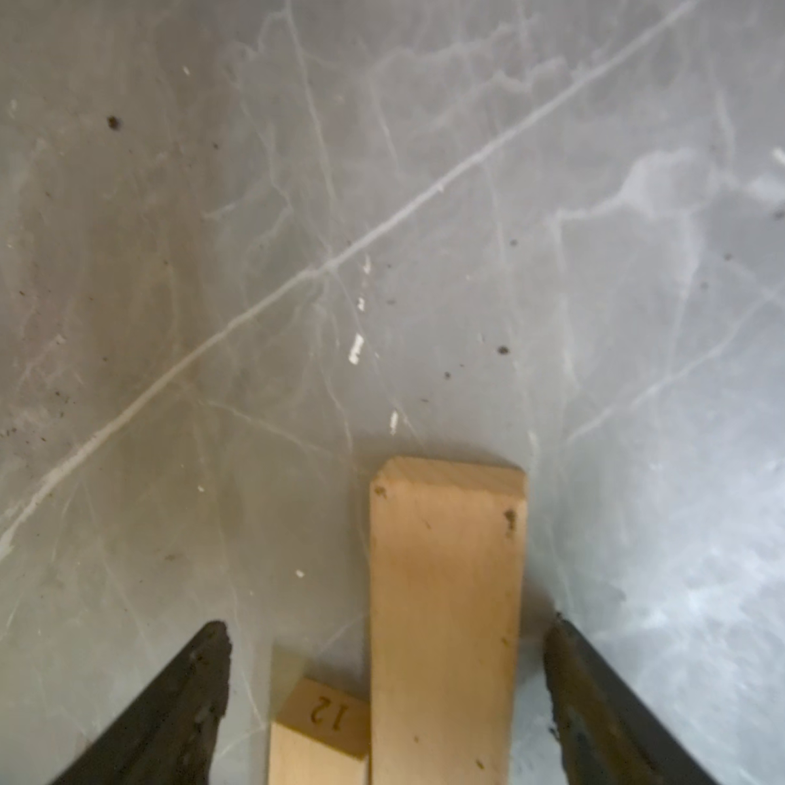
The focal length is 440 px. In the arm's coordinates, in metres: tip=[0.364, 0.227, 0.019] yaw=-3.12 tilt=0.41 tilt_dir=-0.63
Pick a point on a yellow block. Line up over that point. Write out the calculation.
Yellow block: pixel (319, 734)
Spot straight below the gripper: (382, 644)
Error right in the picture: about -0.017 m
Error up in the picture: about -0.028 m
Picture right, in the arm's axes = (cos(yaw), sin(yaw)) = (cos(-3.12), sin(-3.12)) = (-1.000, -0.022)
Picture up, in the arm's axes = (-sin(yaw), cos(yaw)) = (0.022, -1.000)
Move = error right * picture right + error up * picture up = -0.017 * (-1.000, -0.022) + (-0.028) * (0.022, -1.000) = (0.016, 0.028) m
Target = tip + move = (0.364, 0.227) + (0.016, 0.028) = (0.380, 0.255) m
Length of the move = sqrt(0.016^2 + 0.028^2) = 0.032 m
Lined up to begin with (within 0.02 m)? 0.032 >= 0.02, so no
